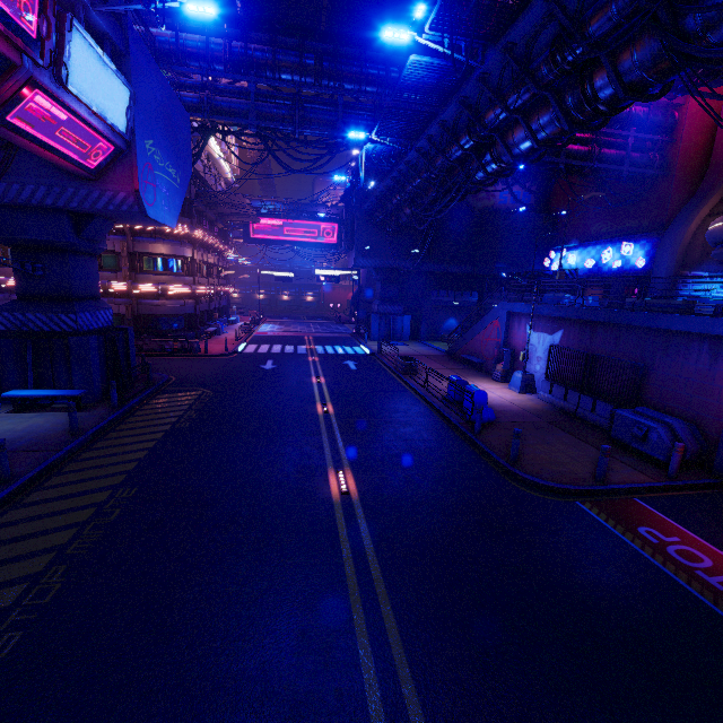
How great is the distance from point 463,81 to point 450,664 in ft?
53.7

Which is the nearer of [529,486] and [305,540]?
[305,540]

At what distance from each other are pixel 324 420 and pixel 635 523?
9.98 meters

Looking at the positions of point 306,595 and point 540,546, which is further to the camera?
point 540,546

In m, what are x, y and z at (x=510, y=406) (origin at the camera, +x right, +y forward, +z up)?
(6.91, 16.81, -2.08)

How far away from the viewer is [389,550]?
7.36 metres

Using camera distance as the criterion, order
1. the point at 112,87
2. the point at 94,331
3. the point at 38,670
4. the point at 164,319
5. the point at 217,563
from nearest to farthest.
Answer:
the point at 38,670 < the point at 217,563 < the point at 112,87 < the point at 94,331 < the point at 164,319

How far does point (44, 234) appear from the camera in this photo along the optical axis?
44.5 ft

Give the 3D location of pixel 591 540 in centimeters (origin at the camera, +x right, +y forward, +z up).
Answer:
(506, 796, -394)

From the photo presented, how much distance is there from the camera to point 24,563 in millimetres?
6605

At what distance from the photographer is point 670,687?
4.98 m

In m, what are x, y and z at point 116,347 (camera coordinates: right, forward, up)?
(-10.86, 16.05, 0.63)

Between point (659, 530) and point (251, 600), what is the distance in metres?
9.10

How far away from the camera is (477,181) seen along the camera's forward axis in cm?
1742

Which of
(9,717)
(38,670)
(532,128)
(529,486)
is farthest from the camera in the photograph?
(532,128)

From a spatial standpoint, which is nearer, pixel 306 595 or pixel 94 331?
pixel 306 595

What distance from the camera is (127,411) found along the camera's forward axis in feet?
46.8

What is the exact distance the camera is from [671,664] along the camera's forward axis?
5.30m

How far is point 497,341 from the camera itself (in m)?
22.7

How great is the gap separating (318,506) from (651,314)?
43.3 ft

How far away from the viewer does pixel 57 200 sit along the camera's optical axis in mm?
13094

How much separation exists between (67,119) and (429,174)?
1401 centimetres

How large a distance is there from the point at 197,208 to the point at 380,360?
22.7 metres
